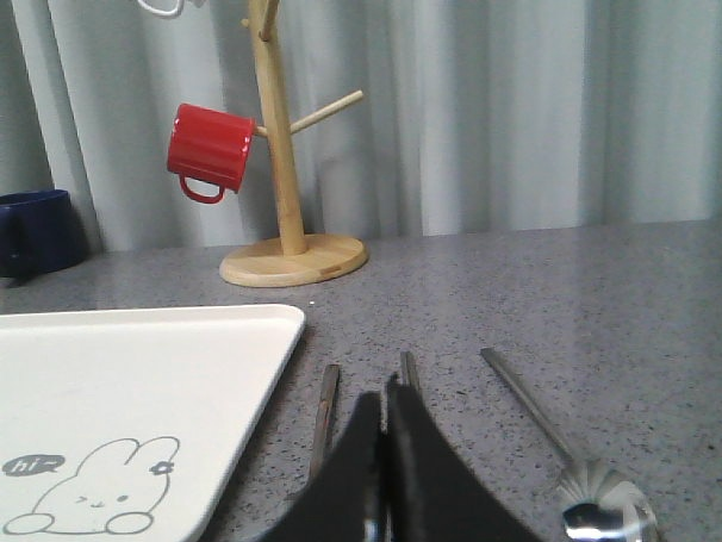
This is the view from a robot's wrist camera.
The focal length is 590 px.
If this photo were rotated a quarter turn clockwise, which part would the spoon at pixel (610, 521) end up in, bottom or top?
bottom
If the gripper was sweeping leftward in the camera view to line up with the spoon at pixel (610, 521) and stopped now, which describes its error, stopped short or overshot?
overshot
